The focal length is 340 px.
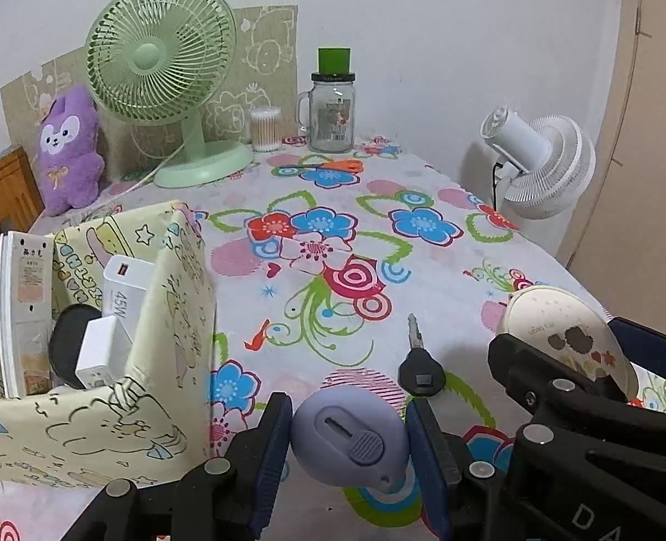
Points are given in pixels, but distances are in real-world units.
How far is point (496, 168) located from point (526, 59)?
372mm

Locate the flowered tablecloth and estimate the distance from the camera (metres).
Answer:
(320, 261), 0.315 metres

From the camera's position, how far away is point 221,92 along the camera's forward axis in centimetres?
56.0

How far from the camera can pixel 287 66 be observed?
0.572 metres

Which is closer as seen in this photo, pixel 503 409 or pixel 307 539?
pixel 307 539

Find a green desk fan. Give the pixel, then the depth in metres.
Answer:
(160,62), 0.322 metres

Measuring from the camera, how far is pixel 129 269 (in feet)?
0.644

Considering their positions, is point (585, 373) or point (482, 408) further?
point (482, 408)

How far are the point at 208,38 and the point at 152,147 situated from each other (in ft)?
1.014

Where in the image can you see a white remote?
(25, 305)

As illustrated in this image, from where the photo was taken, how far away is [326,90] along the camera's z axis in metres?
0.502

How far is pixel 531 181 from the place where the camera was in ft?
2.216

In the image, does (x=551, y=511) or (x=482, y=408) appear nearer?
(x=551, y=511)

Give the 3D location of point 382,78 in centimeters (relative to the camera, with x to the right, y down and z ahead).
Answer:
(10.0, -41.8, 64.4)

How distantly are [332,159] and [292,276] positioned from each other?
1.017 ft

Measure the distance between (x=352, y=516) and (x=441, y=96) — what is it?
0.823m

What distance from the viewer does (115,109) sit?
0.364 metres

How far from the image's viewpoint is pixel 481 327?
0.249m

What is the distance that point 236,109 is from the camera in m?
0.590

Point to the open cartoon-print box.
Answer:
(166, 372)

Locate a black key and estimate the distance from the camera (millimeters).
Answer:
[420,372], 213 millimeters

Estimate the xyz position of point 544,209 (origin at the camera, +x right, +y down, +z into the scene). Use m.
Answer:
(0.475, -0.154, 0.660)

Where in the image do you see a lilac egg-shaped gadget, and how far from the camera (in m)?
(349, 444), 0.102 m
